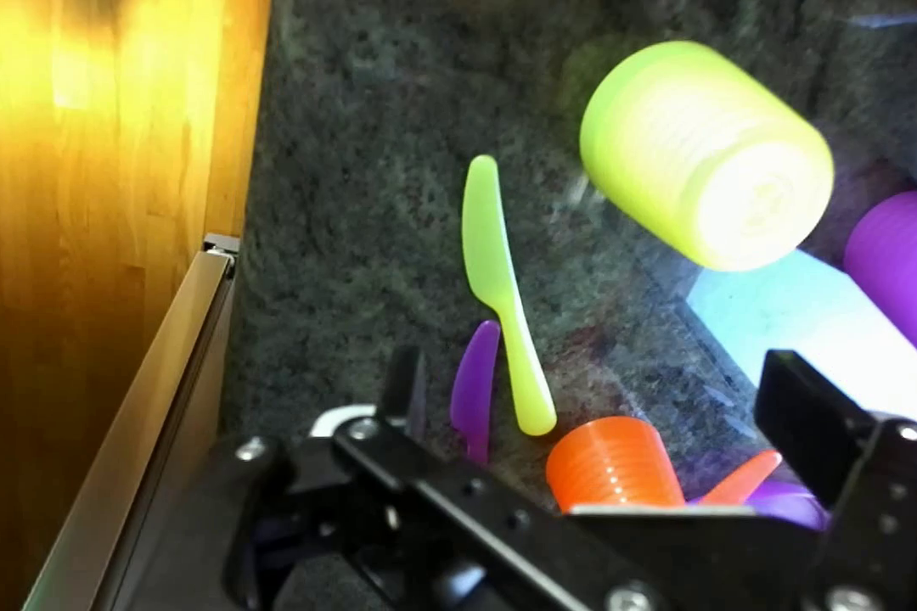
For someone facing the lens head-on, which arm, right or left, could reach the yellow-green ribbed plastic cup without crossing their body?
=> left
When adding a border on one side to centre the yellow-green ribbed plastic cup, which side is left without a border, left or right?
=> left
